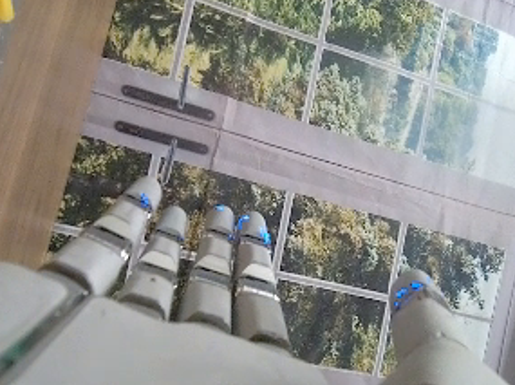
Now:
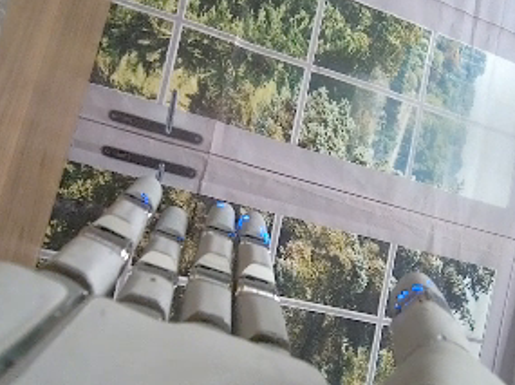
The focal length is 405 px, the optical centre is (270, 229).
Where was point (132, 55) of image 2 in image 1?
[145, 30]
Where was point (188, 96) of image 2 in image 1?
[201, 72]
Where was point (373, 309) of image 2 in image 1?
[383, 288]
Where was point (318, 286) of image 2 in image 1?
[329, 264]
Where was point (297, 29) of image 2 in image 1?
[308, 6]
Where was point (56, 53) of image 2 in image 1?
[73, 21]
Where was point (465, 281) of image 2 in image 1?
[474, 261]
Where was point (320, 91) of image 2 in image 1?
[332, 68]
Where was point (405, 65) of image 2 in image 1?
[417, 44]
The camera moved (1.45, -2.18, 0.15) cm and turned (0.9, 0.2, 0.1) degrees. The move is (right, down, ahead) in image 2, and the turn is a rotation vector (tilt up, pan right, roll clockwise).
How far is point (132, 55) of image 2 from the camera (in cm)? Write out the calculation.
Match in image 1: (145, 30)
Lens distortion: small, but non-square pixels can throw off triangulation
Depth ≈ 55.5 cm
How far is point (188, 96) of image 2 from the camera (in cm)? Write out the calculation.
Match in image 1: (201, 72)
Lens distortion: small, but non-square pixels can throw off triangulation
Depth ≈ 57.4 cm
